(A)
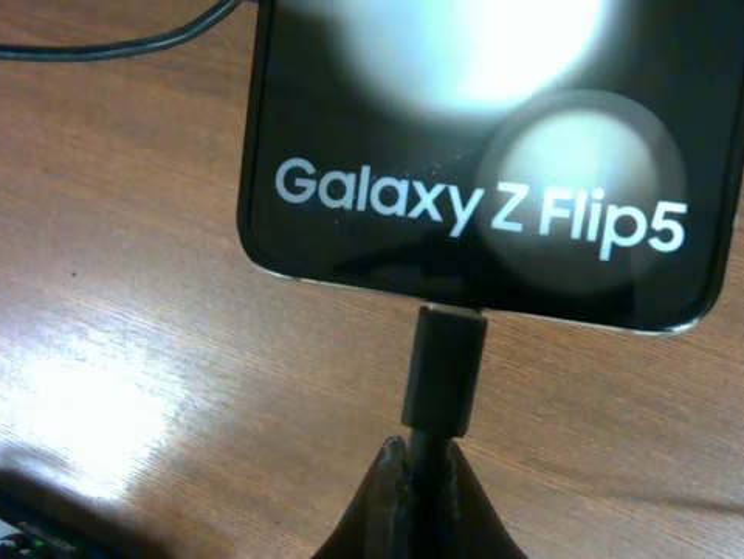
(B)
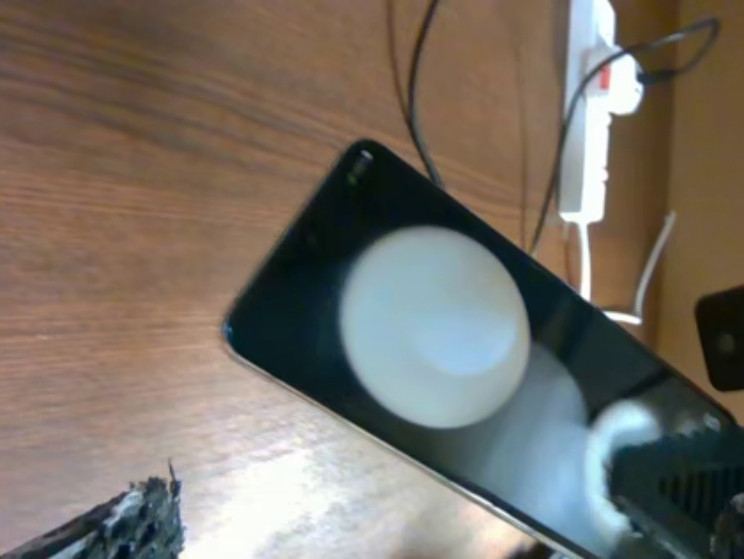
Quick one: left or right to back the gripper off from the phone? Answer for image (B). Left.
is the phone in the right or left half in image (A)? Right.
